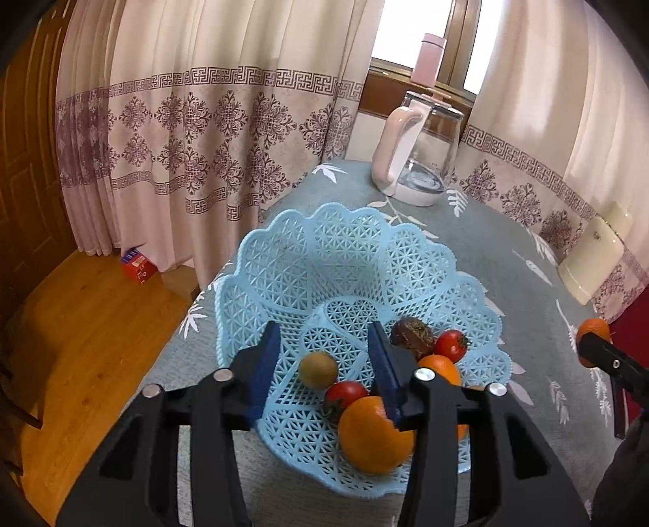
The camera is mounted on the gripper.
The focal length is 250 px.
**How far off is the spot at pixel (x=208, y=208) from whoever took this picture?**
72.1 cm, roughly.

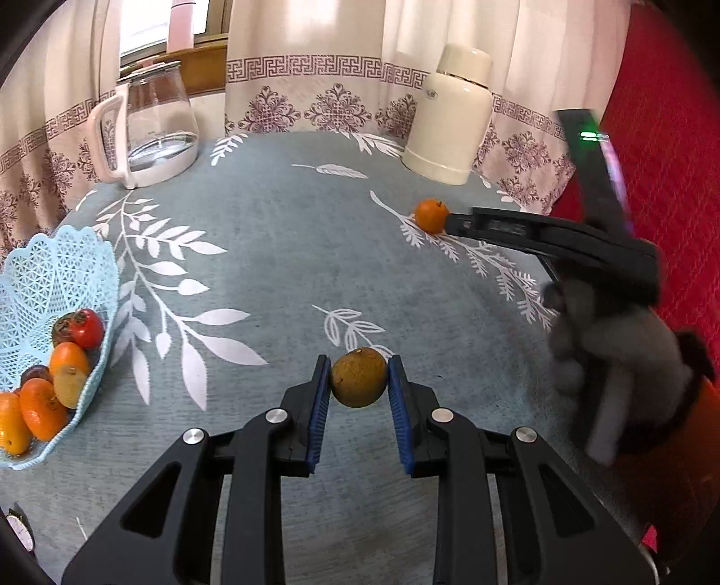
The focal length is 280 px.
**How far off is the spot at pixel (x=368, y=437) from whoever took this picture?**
14.4 cm, roughly.

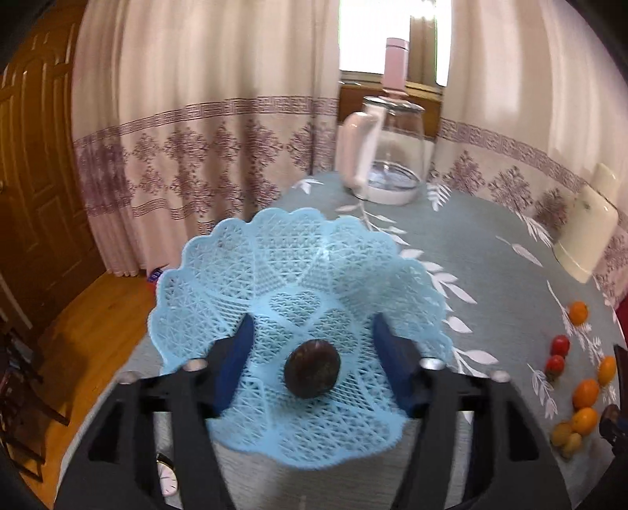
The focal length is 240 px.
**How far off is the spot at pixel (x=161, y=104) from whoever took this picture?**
61.6 cm, roughly.

